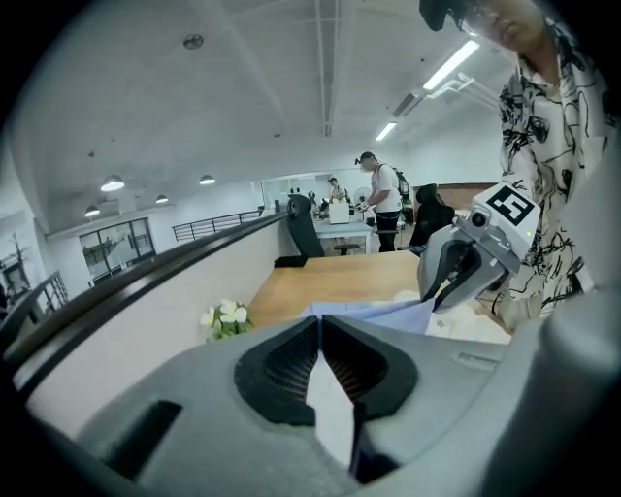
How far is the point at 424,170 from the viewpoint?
3785 mm

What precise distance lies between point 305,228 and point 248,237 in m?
0.609

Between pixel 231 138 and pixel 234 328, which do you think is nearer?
pixel 234 328

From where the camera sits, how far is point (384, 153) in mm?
4573

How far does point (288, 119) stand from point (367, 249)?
4.241 m

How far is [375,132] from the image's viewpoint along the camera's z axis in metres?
4.163

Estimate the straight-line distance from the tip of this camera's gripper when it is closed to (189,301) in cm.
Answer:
31.6

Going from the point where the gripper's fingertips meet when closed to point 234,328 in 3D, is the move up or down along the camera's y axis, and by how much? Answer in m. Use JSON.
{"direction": "down", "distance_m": 0.119}

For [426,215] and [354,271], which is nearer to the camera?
[354,271]

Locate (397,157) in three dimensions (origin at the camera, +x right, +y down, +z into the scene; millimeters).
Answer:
(2978, -3264, 4549)

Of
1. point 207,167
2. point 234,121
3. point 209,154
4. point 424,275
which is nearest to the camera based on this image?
point 424,275

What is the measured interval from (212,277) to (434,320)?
0.601m

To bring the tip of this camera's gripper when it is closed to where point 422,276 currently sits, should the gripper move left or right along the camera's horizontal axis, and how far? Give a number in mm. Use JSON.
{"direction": "right", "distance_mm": 103}

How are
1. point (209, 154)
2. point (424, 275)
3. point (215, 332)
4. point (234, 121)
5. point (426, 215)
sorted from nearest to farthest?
point (424, 275) → point (215, 332) → point (426, 215) → point (234, 121) → point (209, 154)

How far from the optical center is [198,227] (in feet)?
17.479

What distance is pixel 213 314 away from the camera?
0.261 m

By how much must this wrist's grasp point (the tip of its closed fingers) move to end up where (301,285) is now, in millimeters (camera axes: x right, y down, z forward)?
(-71, 111, 477)

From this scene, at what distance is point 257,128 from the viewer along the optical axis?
3.389m

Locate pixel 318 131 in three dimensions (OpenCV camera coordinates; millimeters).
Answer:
(65, -3851, 4201)

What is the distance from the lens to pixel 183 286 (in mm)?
235

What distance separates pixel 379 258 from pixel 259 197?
5464 mm

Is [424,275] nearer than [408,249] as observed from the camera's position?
Yes

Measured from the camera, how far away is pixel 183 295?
0.232 m

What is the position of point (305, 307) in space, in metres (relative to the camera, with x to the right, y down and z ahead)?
(-0.038, 0.202, 0.459)

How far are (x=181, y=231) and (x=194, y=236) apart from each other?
694mm

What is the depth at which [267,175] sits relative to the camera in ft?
16.184

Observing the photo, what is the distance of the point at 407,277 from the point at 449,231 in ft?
1.599
